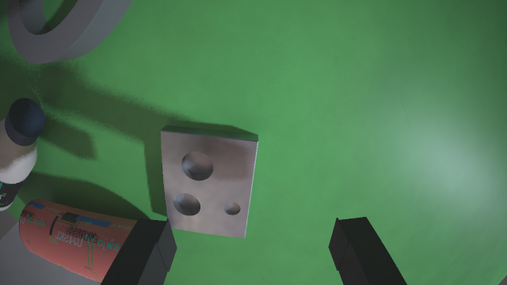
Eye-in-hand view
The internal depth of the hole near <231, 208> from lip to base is 0.3 cm.
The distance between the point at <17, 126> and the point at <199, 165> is 12.5 cm.
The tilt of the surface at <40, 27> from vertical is 0°.
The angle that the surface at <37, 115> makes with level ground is 90°.
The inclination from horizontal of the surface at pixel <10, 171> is 52°.
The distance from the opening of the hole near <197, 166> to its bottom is 0.7 cm.
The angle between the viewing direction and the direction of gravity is 21°.
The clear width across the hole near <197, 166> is 1.8 cm.
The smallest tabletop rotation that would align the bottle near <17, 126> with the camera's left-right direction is 29°.
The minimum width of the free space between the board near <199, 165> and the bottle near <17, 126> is 9.1 cm.
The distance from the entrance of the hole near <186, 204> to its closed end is 0.8 cm.
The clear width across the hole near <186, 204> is 1.8 cm.
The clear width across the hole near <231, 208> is 1.0 cm.
